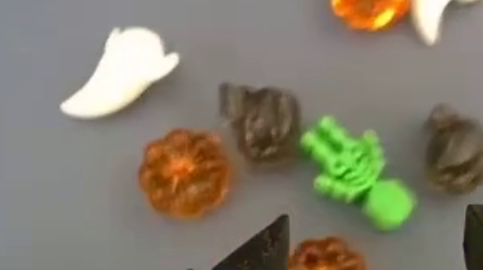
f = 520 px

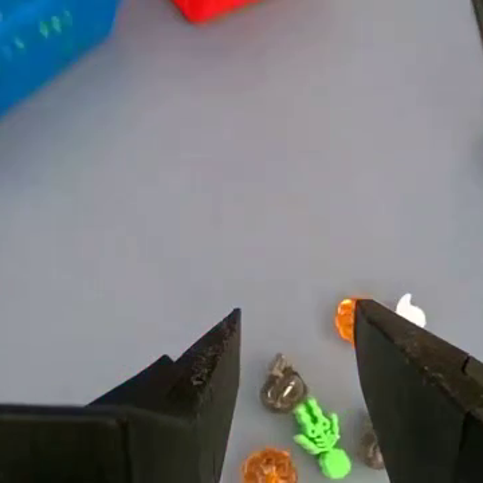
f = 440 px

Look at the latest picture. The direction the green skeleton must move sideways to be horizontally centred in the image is left.
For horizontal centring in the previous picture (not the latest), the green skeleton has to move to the left.
